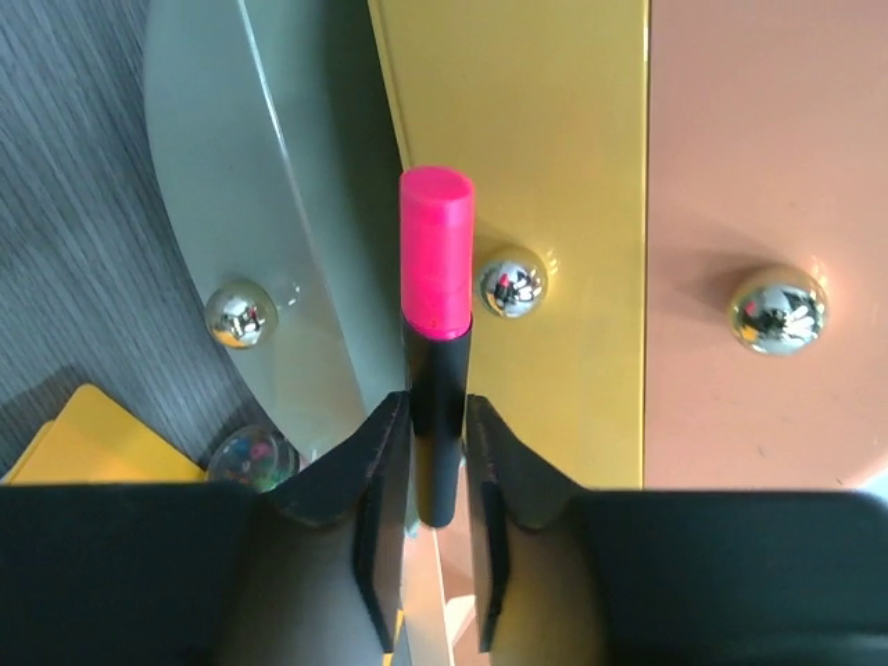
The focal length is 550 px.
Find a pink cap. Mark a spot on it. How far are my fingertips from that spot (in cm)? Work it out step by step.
Where the fingertips would meet: pixel (435, 398), depth ≈ 14.9 cm
Pink cap: pixel (436, 194), depth ≈ 10.3 cm
Forward = object depth - fingertip depth = 10.3 - 14.9 = -4.6 cm
Right of the fingertips ≈ 0.1 cm
Down from the fingertips ≈ -4.4 cm
Total distance = √(forward² + right² + down²) = √((-4.6)² + 0.1² + (-4.4)²) = 6.4 cm
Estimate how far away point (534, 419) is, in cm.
20.3
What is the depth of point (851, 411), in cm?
14.7
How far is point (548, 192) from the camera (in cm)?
15.5
